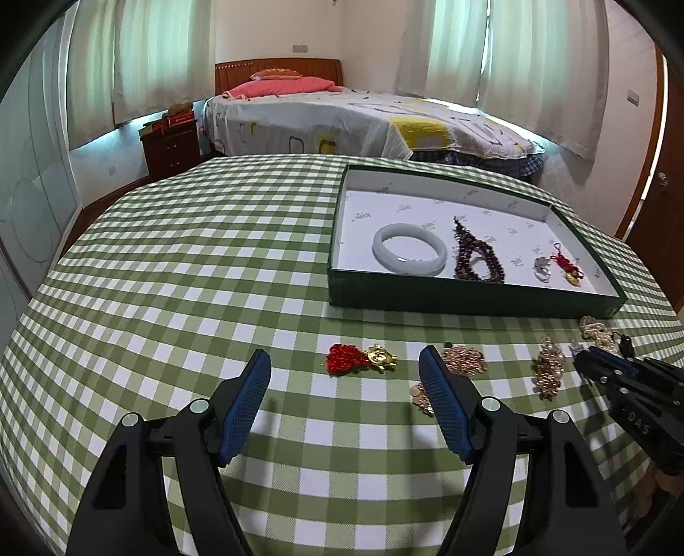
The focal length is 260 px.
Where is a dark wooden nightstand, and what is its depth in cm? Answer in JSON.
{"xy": [172, 151], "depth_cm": 146.2}
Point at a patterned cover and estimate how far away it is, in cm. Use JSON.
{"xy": [205, 267], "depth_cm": 21.2}
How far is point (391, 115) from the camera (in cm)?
55.6
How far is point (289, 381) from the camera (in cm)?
14.4
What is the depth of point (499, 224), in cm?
29.9
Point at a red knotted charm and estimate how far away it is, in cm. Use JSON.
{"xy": [343, 358], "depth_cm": 15.0}
